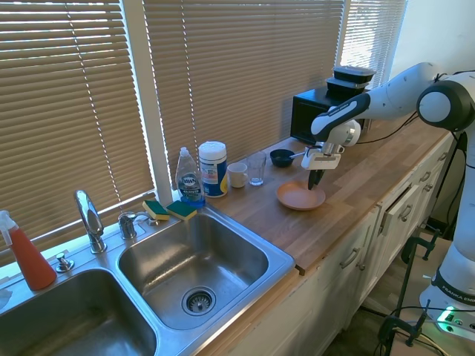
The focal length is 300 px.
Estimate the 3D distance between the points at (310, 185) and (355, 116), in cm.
39.4
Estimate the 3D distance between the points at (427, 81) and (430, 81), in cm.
0.9
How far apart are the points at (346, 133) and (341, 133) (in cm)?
2.3
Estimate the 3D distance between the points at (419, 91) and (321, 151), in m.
0.440
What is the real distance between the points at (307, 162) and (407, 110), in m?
0.397
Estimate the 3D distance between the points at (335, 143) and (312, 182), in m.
0.220
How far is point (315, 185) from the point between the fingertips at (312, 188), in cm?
2.0
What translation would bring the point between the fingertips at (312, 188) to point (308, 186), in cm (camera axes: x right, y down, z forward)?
-1.8, -0.6, -0.9
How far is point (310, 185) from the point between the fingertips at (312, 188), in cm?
2.8
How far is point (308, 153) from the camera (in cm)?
113.0
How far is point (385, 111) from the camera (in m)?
0.842
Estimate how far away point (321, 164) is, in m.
1.185
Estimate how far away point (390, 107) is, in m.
0.826
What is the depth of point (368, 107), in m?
0.861
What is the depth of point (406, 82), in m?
0.766
